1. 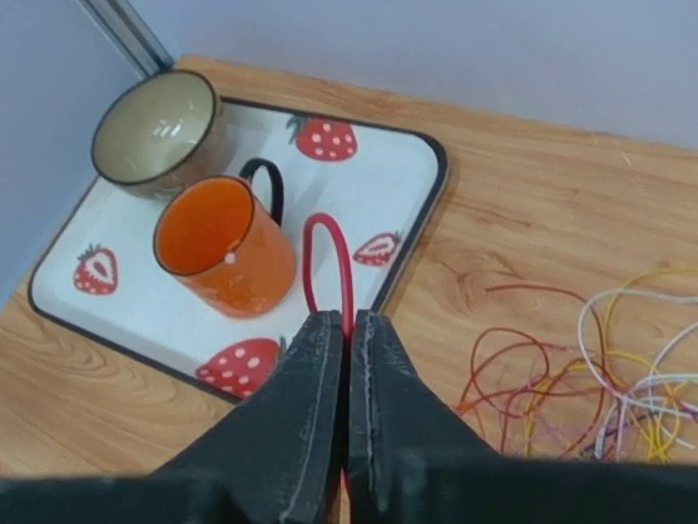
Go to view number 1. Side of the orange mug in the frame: left.
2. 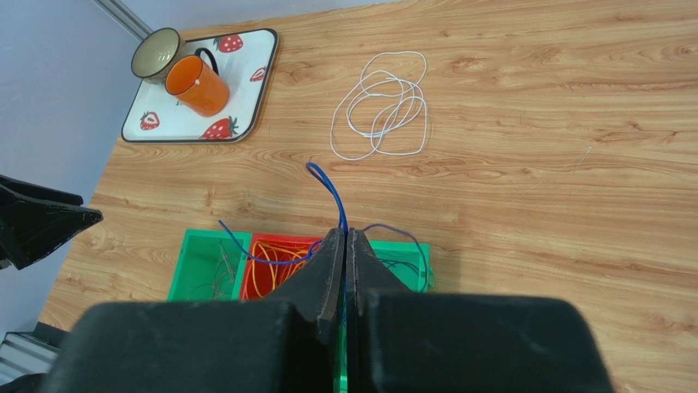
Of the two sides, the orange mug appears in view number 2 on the left.
